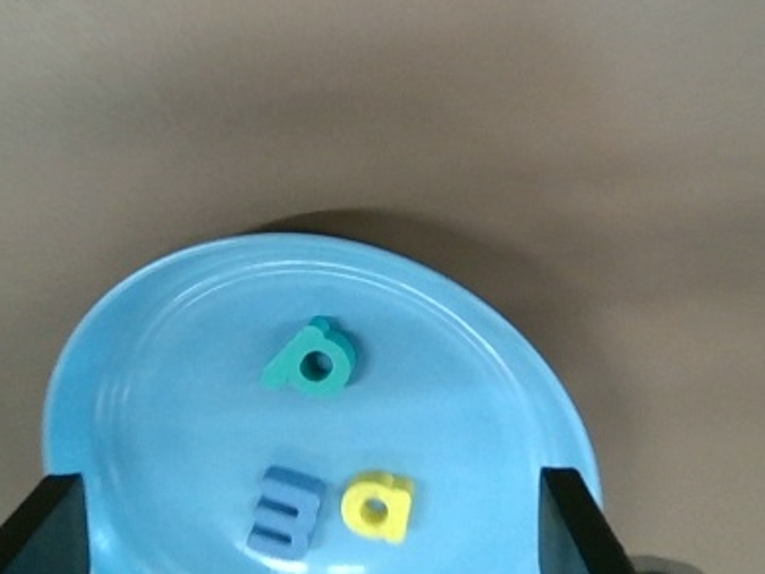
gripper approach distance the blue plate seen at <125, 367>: 11.2 cm
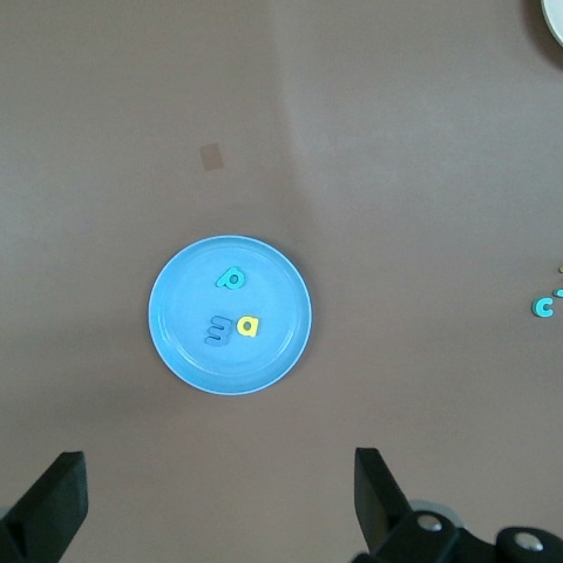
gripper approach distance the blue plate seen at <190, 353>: 40.5 cm
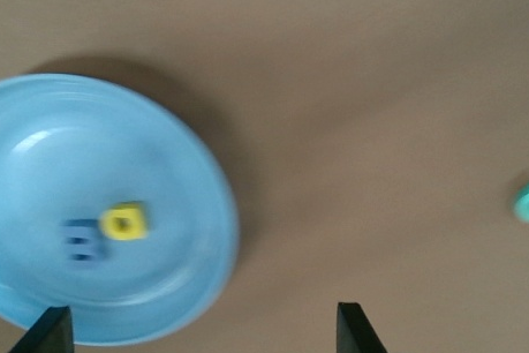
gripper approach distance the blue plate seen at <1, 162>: 12.1 cm
